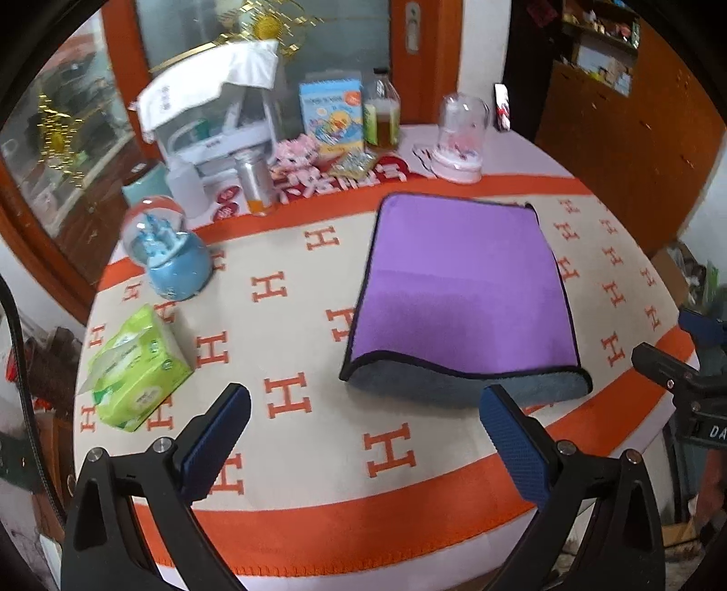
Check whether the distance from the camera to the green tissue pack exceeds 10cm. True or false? True
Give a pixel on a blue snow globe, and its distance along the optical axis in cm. x=171, y=255, 30.0cm
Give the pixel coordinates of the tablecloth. x=291, y=318
